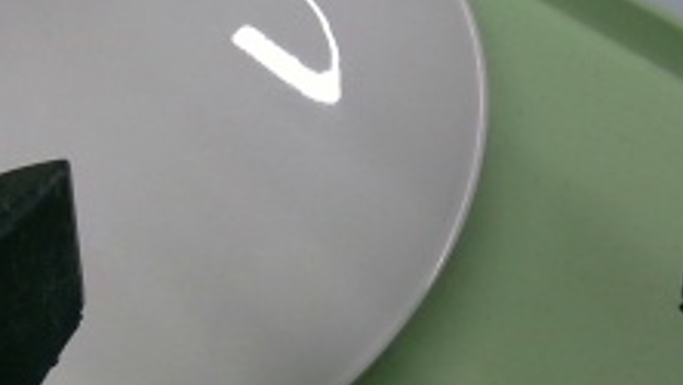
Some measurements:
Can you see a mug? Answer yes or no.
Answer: no
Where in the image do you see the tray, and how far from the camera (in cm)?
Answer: (629,241), 16 cm
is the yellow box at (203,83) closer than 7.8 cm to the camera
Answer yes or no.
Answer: I can't find the yellow box in this picture.
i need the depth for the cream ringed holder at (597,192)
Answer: This photo doesn't show any cream ringed holder.
